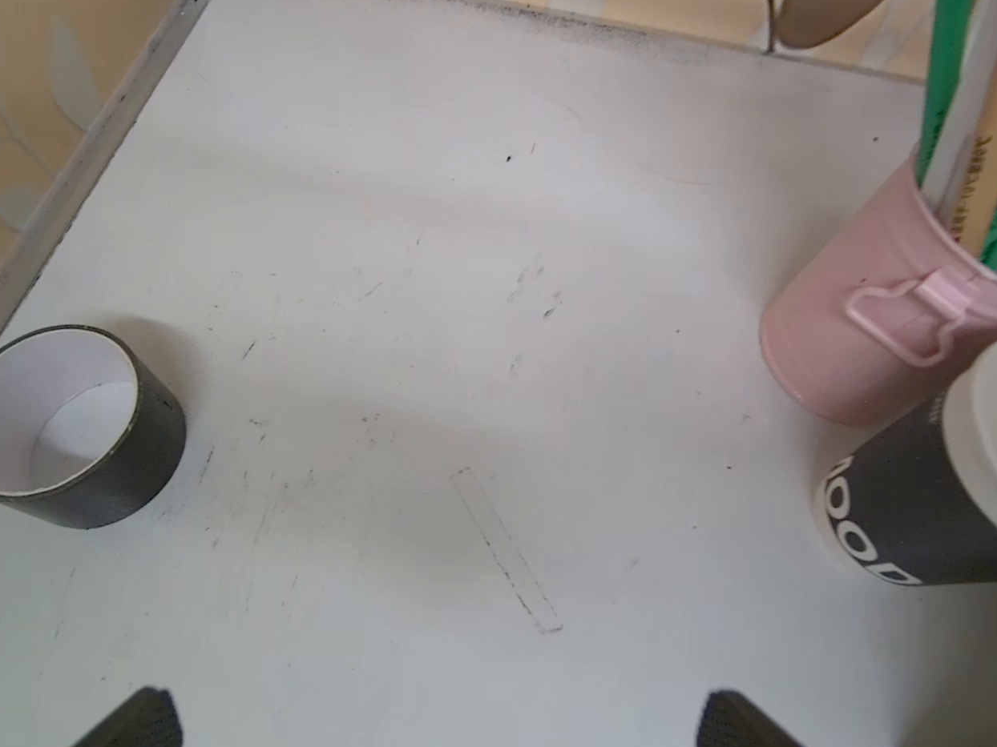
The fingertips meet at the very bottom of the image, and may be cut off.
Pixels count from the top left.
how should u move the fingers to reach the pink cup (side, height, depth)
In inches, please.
8.2 right, 0.8 up, 6.8 forward
